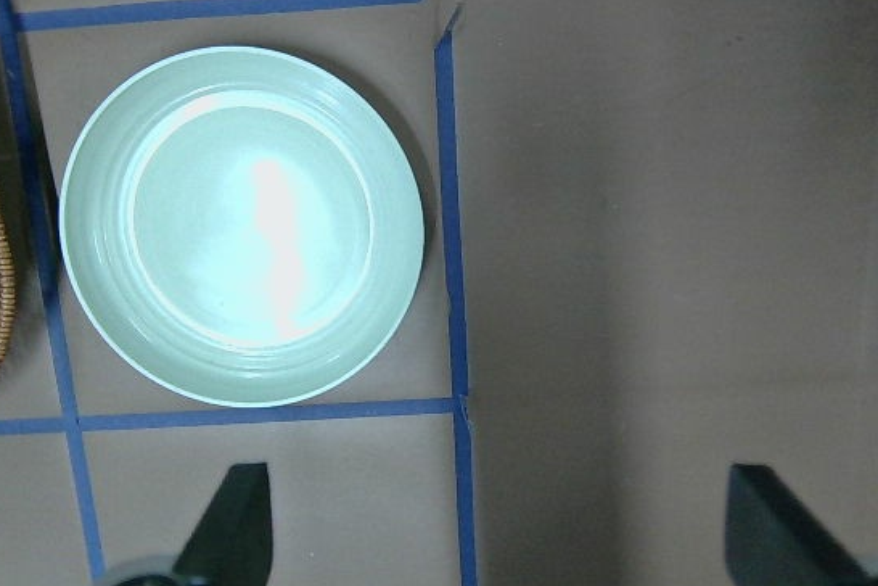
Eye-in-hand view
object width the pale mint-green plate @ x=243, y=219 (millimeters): 194
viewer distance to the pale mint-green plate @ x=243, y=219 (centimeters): 42
